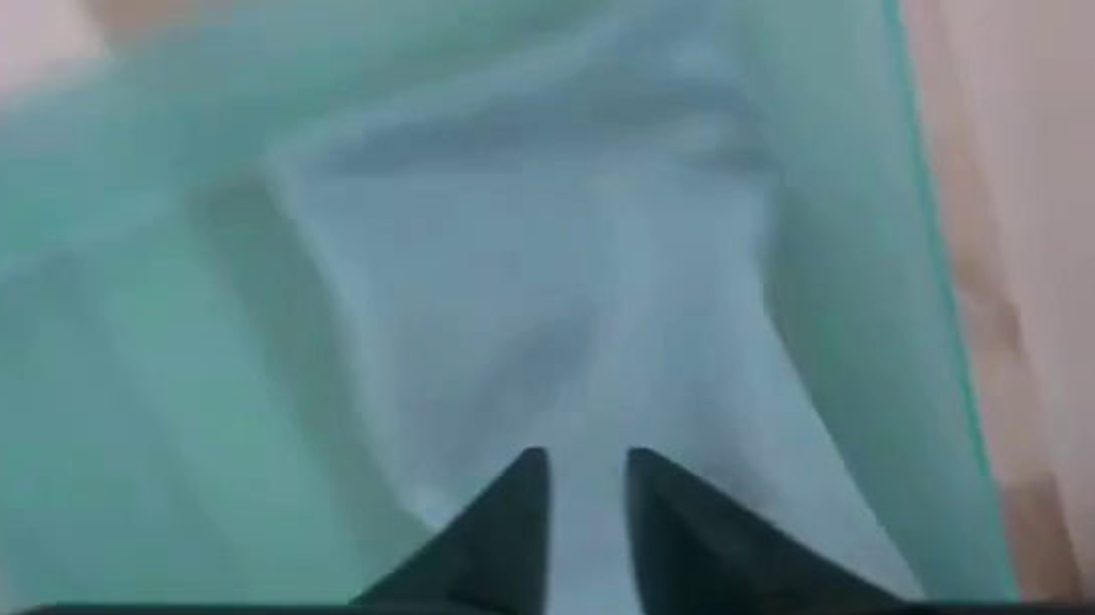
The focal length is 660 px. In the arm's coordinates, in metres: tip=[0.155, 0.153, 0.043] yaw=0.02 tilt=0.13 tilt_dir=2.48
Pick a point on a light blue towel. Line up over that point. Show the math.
Light blue towel: at (483, 296)
Spot straight below the gripper: (590, 373)
Gap right in the picture ≈ -0.027 m
Gap up in the picture ≈ 0.019 m
Picture right, in the arm's axes = (cos(yaw), sin(yaw)) = (cos(0.02), sin(0.02)) = (1.000, 0.020)
Picture up, in the arm's axes = (-sin(yaw), cos(yaw)) = (-0.020, 1.000)
Move = gap right * picture right + gap up * picture up = -0.027 * (1.000, 0.020) + 0.019 * (-0.020, 1.000) = (-0.027, 0.018) m
Goal = tip + move = (0.155, 0.153) + (-0.027, 0.018) = (0.128, 0.171) m
Distance to move = sqrt((-0.027)^2 + 0.018^2) = 0.032 m
Lined up to begin with (within 0.02 m)? 0.032 >= 0.02, so no
